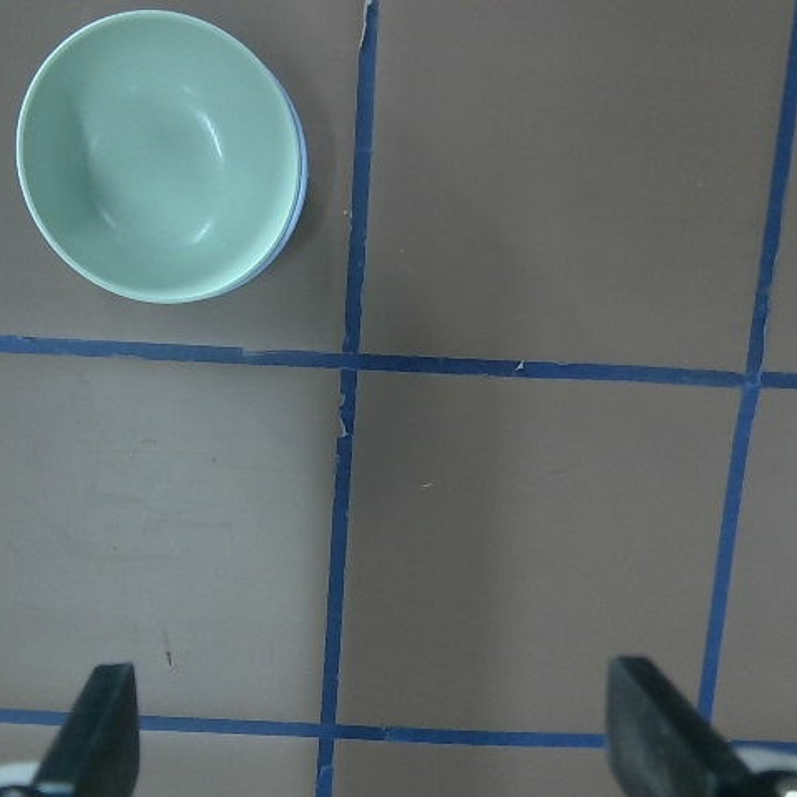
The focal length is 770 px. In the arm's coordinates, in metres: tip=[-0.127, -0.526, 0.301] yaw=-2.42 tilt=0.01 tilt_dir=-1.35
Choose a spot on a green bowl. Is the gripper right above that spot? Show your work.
Green bowl: at (163, 145)
Where the gripper would land: (328, 444)
Error right in the image ≈ -0.090 m
Error up in the image ≈ 0.174 m
Image right, in the arm's axes = (cos(yaw), sin(yaw)) = (cos(-2.42), sin(-2.42)) = (-0.751, -0.661)
Image up, in the arm's axes = (-sin(yaw), cos(yaw)) = (0.661, -0.751)
Move = error right × image right + error up × image up = -0.090 × (-0.751, -0.661) + 0.174 × (0.661, -0.751) = (0.183, -0.071) m
Goal = tip + move = (-0.127, -0.526) + (0.183, -0.071) = (0.056, -0.597) m
Distance to move = √(0.183² + (-0.071)²) = 0.196 m
Lined up (within 0.02 m)? 0.196 ≥ 0.02, so no
